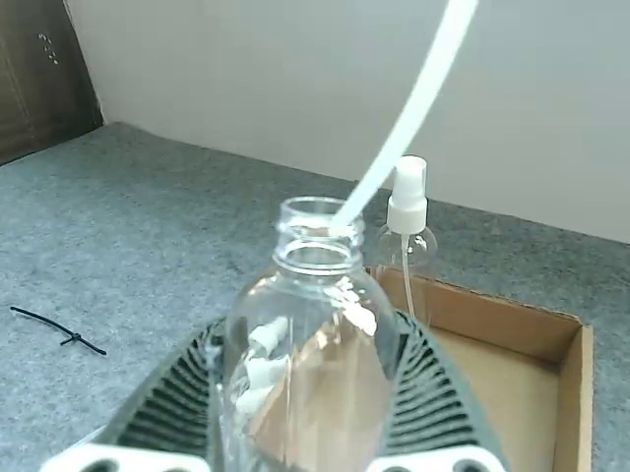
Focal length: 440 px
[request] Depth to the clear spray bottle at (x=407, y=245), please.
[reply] About 10.3 inches
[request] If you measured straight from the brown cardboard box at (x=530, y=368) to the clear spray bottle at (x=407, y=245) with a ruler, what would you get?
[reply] About 5.0 inches
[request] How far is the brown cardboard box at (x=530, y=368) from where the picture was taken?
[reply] About 11.8 inches
